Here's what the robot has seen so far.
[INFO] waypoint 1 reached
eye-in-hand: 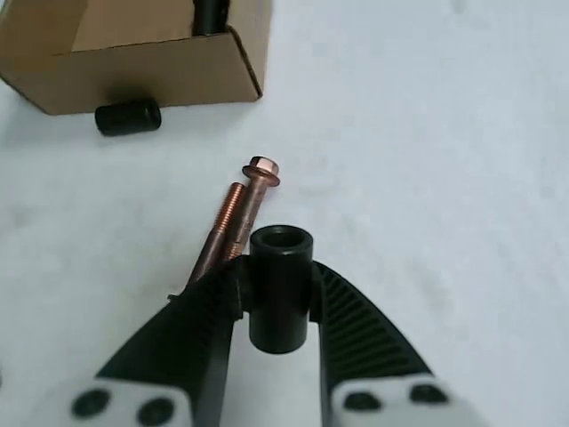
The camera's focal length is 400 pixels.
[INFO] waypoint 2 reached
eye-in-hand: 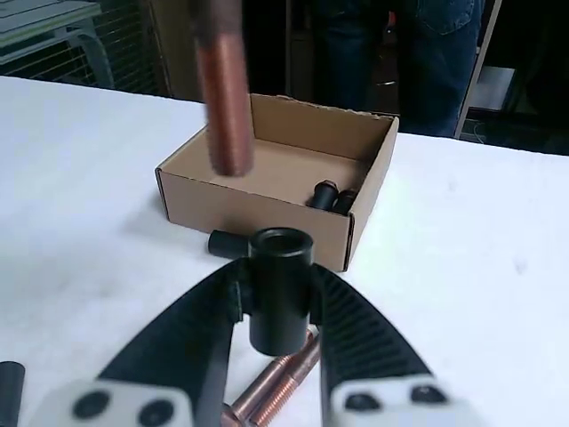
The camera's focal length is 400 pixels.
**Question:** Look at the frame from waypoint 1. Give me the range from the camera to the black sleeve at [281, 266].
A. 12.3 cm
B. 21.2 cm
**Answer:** A

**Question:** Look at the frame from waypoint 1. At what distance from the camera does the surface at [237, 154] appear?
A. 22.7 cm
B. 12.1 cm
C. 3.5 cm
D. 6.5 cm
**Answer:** A

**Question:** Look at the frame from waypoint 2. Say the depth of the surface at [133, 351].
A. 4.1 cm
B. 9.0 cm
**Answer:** B

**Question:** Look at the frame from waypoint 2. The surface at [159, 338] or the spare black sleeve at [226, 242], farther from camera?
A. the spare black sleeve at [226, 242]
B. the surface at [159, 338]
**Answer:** A

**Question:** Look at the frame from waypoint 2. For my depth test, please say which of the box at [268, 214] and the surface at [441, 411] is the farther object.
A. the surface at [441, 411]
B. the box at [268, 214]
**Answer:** B

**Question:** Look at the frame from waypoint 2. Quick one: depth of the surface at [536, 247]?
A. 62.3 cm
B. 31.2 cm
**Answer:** B

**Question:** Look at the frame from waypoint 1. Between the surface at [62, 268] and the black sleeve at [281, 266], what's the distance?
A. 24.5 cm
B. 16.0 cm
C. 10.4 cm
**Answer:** B

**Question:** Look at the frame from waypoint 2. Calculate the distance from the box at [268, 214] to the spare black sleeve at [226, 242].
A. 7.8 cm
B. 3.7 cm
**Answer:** B

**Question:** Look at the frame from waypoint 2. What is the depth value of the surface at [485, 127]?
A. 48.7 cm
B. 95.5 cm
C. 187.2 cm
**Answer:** C

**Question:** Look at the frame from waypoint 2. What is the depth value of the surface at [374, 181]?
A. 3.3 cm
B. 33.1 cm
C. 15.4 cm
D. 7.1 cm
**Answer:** B

